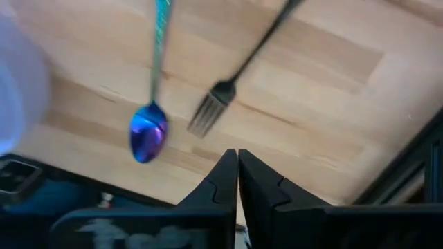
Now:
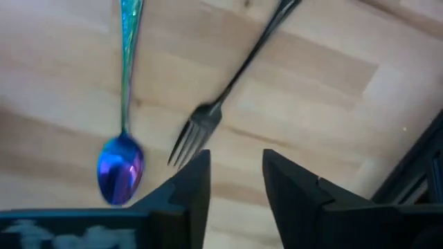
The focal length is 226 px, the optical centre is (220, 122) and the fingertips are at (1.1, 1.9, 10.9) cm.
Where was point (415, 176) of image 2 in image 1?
[414, 163]
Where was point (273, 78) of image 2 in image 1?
[283, 60]
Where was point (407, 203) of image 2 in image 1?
[403, 189]
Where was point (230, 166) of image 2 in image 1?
[241, 139]
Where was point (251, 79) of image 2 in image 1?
[264, 60]
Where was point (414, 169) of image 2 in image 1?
[414, 156]
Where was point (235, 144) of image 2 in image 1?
[247, 119]
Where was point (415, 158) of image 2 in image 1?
[417, 147]
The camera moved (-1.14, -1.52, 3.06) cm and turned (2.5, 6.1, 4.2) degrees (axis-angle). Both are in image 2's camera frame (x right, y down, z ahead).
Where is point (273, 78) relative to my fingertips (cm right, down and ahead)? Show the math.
Same point in image 1: (283, 60)
Lens distortion: small
With the camera's turn undone = (283, 60) rotated by (-2.5, -6.1, -4.2) degrees = (253, 68)
Disparity in x = 253 - 273 = -20 px
Pixels from centre = 253 - 220 = 33 px
Depth = (focal length · move right - pixels from centre · move ahead) / disparity = (226 · (-1.14) - 33 · 3.06) / (-20) = (-257.64 - 100.98) / (-20) = -358.62 / (-20) = 17.9 cm
Right of the camera = (x - centre x) · depth / focal length = (273 - 220) · 17.9 / 226 = 4.2 cm
Down from the camera = (y - centre y) · depth / focal length = (78 - 122) · 17.9 / 226 = -3.5 cm
Offset = (right, down, depth) - fingertips = (4.2, -3.5, 17.9) - (1.1, 1.9, 10.9) = (3.1, -5.4, 7.0) cm
Between the fingers? no
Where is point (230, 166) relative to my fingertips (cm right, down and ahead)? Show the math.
Same point in image 1: (241, 139)
Lens distortion: small
With the camera's turn undone = (241, 139) rotated by (-2.5, -6.1, -4.2) degrees = (218, 148)
Disparity in y = 148 - 166 = -18 px
Pixels from centre = 148 - 122 = 26 px
Depth = (focal length · move down - pixels from centre · move ahead) / disparity = (226 · (-1.52) - 26 · 3.06) / (-18) = (-343.52 - 79.56) / (-18) = -423.08 / (-18) = 23.5 cm
Right of the camera = (x - centre x) · depth / focal length = (230 - 220) · 23.5 / 226 = 1.0 cm
Down from the camera = (y - centre y) · depth / focal length = (166 - 122) · 23.5 / 226 = 4.6 cm
Offset = (right, down, depth) - fingertips = (1.0, 4.6, 23.5) - (1.1, 1.9, 10.9) = (-0.1, 2.7, 12.6) cm
Between the fingers? no
